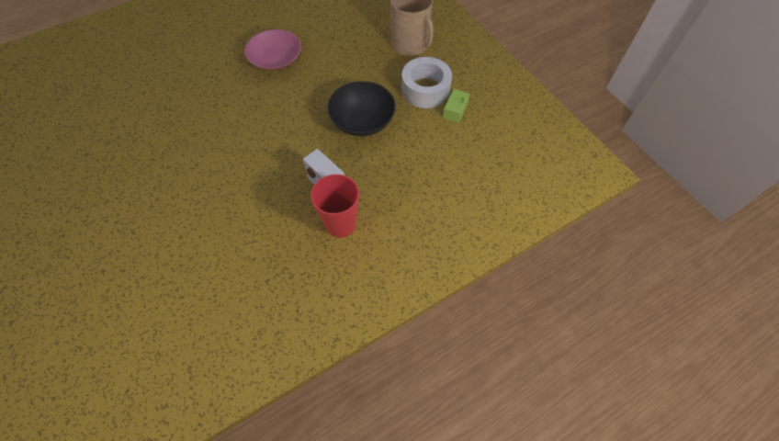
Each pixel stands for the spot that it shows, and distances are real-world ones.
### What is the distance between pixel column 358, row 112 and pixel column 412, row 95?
Approx. 0.127 m.

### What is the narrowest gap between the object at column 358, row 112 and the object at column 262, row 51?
Approx. 0.159 m.

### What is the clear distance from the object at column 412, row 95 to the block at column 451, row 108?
Approx. 0.010 m.

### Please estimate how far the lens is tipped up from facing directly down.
Approx. 29 deg.

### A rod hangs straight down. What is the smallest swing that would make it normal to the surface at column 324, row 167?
Approx. 0 deg.

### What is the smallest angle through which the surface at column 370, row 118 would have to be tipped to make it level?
Approx. 1 deg.

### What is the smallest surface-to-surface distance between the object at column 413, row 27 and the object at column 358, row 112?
Approx. 0.160 m.

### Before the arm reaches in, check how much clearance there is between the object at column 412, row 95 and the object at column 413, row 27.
Approx. 0.047 m.

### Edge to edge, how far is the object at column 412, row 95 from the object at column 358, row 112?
Approx. 0.044 m.

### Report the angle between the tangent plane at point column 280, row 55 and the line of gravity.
Approx. 90 deg.

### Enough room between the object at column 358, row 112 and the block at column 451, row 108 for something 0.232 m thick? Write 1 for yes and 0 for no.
0

